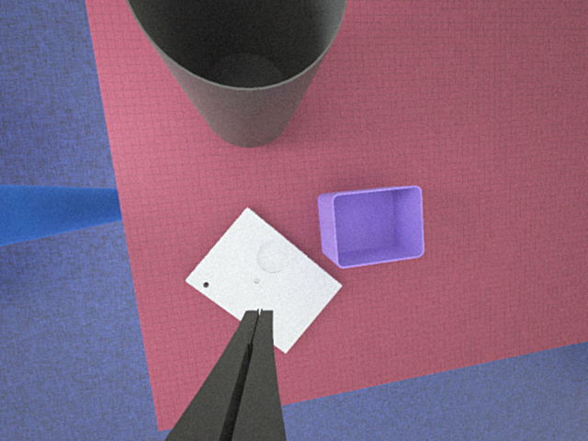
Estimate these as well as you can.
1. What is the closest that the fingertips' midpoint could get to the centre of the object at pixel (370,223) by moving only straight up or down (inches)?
6 in
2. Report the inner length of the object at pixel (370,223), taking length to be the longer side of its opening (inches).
5 in
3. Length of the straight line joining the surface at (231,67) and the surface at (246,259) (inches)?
11 in
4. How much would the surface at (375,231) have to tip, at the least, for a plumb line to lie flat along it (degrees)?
90°
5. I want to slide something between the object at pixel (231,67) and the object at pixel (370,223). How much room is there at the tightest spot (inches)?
4 in
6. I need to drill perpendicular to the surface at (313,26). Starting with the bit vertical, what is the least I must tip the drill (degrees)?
90°
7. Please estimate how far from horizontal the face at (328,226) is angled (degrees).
90°
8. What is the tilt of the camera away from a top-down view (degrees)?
11°
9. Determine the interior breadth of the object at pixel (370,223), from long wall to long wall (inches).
4 in
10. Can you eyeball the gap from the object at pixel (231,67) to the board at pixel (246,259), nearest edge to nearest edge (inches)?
3 in
